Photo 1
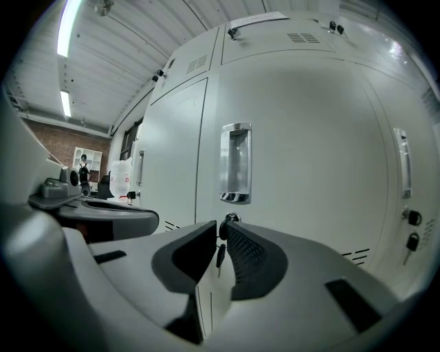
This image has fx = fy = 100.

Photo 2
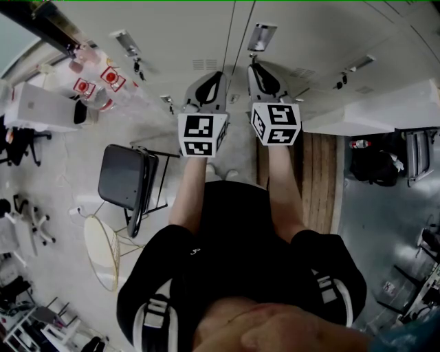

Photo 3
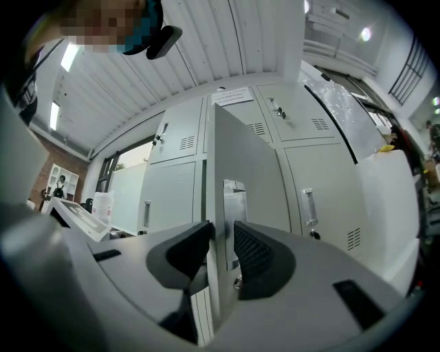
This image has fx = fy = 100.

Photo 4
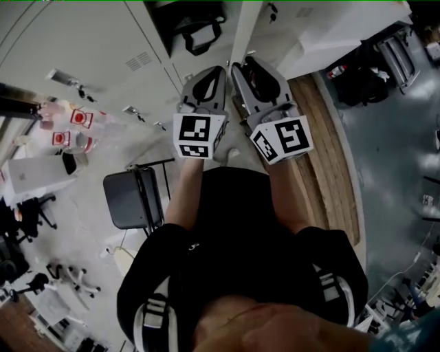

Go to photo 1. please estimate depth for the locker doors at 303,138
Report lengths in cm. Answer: 10.4 cm
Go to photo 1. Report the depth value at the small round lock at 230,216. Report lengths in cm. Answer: 13.3 cm
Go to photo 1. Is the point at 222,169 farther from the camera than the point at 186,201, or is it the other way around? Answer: The point at 186,201
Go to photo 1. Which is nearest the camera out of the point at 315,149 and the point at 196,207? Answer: The point at 315,149
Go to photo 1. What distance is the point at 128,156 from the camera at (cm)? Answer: 227.5 cm
